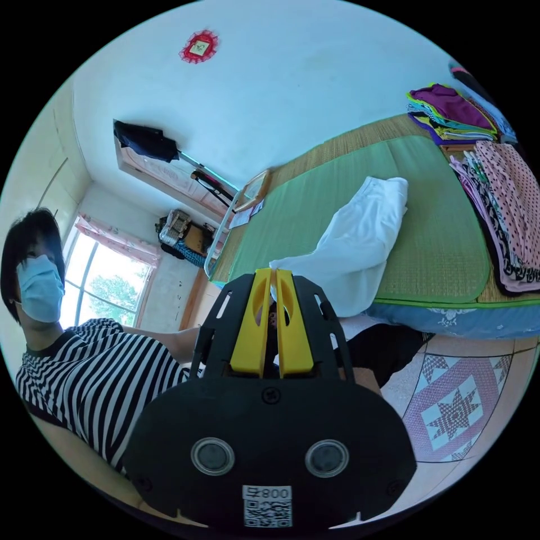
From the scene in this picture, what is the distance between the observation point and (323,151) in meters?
0.847

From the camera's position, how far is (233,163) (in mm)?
1300

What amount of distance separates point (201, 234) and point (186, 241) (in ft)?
1.078

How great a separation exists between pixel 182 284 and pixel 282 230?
322.3 centimetres

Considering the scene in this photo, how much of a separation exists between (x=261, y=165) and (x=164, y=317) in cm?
356.3

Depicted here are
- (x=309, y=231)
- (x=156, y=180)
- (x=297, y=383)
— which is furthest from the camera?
(x=156, y=180)

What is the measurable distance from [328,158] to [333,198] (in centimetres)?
38.0

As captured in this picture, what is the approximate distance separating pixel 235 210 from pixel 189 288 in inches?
105.29

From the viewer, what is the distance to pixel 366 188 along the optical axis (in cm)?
53.7

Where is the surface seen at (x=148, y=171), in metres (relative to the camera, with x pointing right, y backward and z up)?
(-1.805, -1.578, 1.489)

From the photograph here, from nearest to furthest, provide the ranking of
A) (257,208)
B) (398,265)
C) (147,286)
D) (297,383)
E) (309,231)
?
(297,383), (398,265), (309,231), (257,208), (147,286)

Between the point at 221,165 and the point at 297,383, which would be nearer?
the point at 297,383

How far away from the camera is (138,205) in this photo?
7.901ft

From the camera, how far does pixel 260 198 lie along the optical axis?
3.915ft

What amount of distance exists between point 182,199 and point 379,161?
2626 mm

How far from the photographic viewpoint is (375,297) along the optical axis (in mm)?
406

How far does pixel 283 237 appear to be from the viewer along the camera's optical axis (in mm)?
832

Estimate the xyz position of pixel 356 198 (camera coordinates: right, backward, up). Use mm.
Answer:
(350, -563, 315)

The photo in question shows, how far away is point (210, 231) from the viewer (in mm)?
2832

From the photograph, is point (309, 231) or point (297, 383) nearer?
point (297, 383)

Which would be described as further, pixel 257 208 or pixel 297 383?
pixel 257 208

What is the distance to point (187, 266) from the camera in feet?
10.830

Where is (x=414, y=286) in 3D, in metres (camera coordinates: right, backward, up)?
(0.387, -0.328, -0.033)
